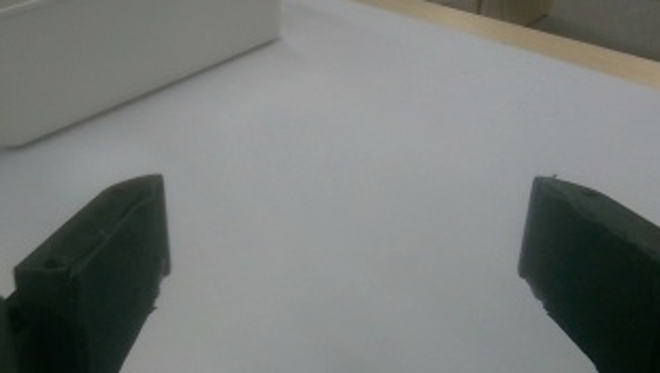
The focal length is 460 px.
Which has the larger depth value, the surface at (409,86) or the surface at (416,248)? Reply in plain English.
Looks like the surface at (409,86).
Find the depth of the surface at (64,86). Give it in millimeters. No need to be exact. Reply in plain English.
The camera is 314 mm from the surface at (64,86).
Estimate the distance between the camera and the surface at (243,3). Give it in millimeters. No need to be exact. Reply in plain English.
Looks like 387 mm.
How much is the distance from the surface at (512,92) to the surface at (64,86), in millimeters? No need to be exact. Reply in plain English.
My estimate is 328 mm.
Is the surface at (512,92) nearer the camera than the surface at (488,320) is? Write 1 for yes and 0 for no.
0
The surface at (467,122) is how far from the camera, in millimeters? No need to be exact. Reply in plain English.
329 mm, roughly.
